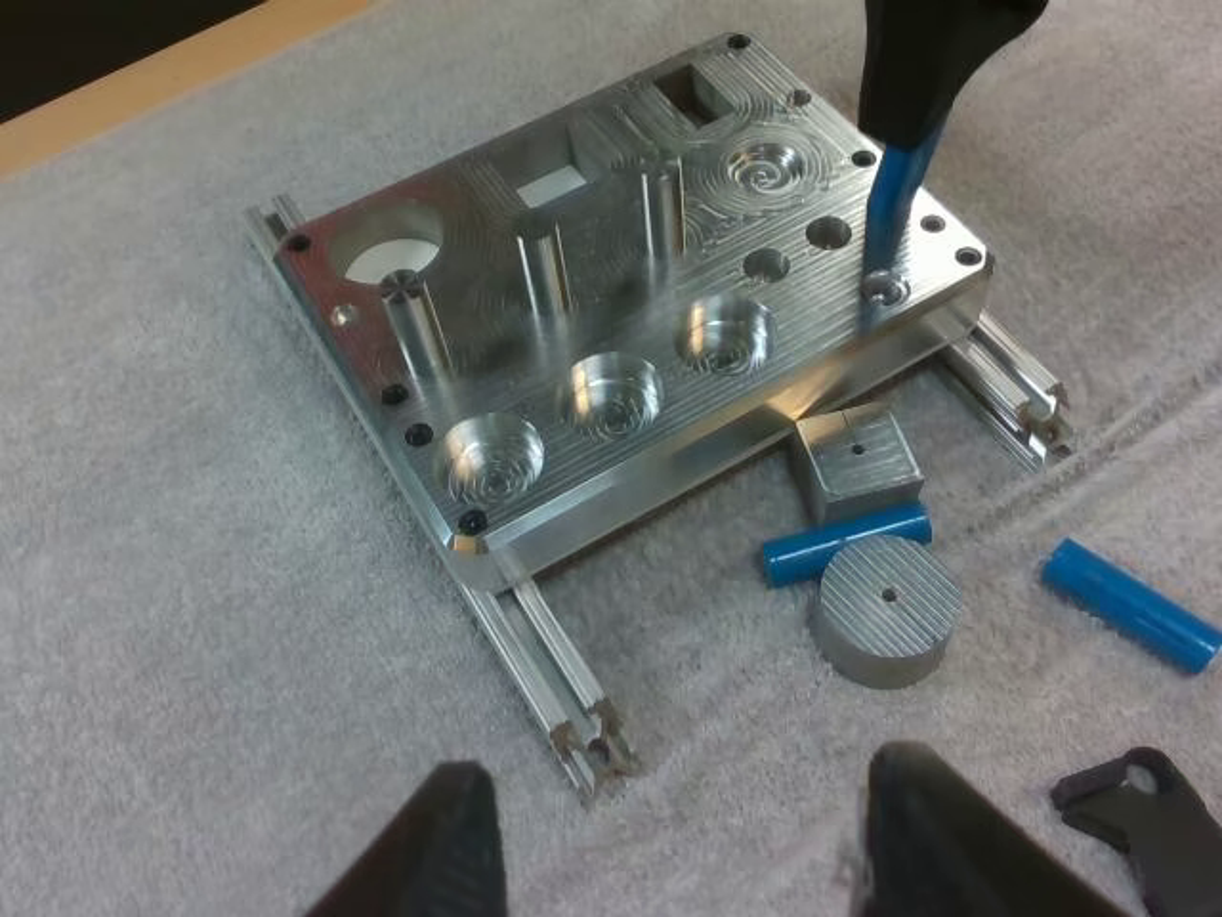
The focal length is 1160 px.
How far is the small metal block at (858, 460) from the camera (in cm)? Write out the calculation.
Actual size ≈ 4.6 cm
Edge pixels: (796, 478), (908, 446)
Size in pixels = √((908 - 796)² + (478 - 446)²) = 116 px
Depth = focal length · actual size / size in pixels = 1160 · 4.6 / 116 = 46.0 cm
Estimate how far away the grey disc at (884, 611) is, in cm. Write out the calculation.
Actual size ≈ 5.6 cm
Edge pixels: (855, 681), (914, 542)
Size in pixels = √((914 - 855)² + (681 - 542)²) = 151 px
Depth = focal length · actual size / size in pixels = 1160 · 5.6 / 151 = 43.0 cm
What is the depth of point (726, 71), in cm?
53.5
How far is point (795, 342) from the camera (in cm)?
44.8
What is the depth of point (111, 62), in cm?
66.4
